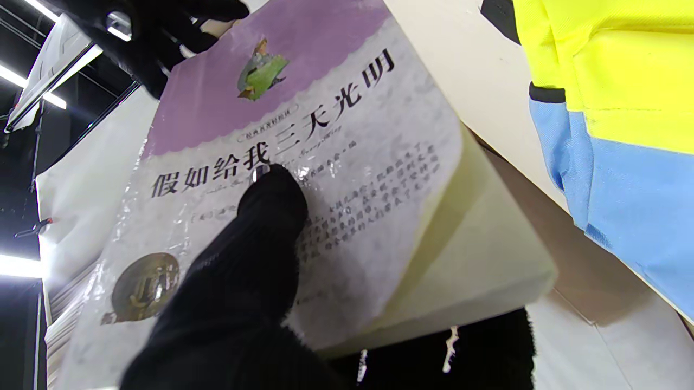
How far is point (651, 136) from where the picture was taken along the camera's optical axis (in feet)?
0.510

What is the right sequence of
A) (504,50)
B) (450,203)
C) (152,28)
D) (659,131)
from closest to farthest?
(450,203) < (659,131) < (152,28) < (504,50)

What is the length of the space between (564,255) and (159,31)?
0.557 m

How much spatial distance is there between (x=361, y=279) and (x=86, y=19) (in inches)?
10.69

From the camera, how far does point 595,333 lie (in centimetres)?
39.9

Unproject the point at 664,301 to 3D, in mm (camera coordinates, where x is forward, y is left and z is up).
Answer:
(379, -436, -132)

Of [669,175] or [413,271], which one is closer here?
[413,271]

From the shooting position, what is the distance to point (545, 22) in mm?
166

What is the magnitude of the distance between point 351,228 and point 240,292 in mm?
45

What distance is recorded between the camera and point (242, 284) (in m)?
0.065

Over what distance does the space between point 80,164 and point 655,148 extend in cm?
114.4

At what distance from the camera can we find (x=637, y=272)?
211 mm

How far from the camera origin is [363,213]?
99 millimetres

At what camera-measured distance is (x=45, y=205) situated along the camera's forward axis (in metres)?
0.870

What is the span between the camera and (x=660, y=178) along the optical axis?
162mm

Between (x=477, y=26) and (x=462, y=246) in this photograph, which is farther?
(x=477, y=26)

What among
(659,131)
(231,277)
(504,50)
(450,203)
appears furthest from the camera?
(504,50)

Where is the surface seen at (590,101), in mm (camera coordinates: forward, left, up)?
(167, -148, 57)

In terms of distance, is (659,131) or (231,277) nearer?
(231,277)

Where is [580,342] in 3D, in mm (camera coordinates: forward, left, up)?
(403, -344, -195)

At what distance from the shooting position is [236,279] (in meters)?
0.066

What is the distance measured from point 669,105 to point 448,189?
0.147m

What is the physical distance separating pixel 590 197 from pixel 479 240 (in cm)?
19.8
